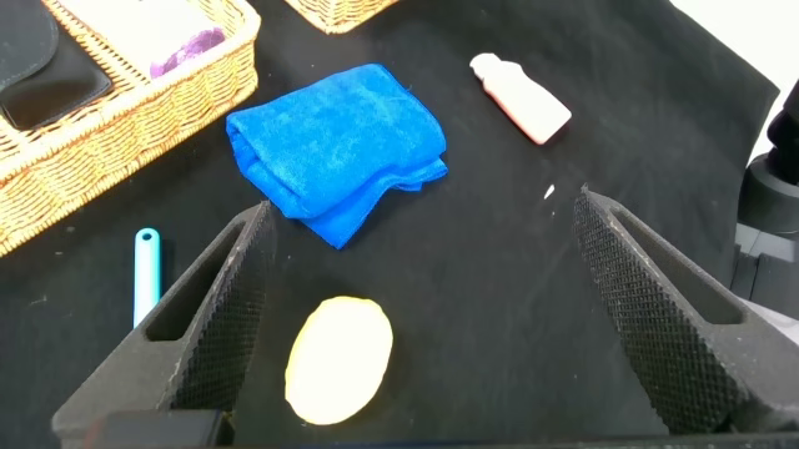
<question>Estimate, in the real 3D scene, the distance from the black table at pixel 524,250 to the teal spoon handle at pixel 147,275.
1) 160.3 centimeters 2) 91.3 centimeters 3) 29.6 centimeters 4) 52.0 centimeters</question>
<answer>3) 29.6 centimeters</answer>
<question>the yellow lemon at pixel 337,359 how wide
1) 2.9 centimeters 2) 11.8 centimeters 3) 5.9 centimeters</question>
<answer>3) 5.9 centimeters</answer>
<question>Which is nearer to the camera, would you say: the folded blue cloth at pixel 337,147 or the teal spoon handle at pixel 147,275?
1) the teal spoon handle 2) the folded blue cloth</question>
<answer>1) the teal spoon handle</answer>
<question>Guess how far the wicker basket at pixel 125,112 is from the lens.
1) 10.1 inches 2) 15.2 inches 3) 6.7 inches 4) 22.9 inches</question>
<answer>1) 10.1 inches</answer>
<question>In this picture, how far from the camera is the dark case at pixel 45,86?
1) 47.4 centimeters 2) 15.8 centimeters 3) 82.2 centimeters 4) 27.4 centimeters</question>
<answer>4) 27.4 centimeters</answer>
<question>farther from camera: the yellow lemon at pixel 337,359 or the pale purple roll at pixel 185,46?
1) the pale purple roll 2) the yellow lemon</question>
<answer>1) the pale purple roll</answer>
